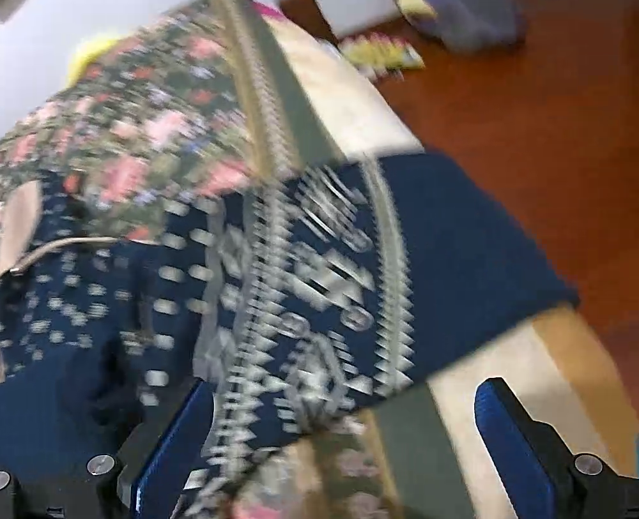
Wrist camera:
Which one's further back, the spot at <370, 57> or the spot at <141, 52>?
Probably the spot at <370, 57>.
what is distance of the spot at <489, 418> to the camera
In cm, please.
It's 9 centimeters away.
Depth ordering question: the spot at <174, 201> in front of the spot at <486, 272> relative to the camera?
No
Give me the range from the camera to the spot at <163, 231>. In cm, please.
Around 21 centimeters.
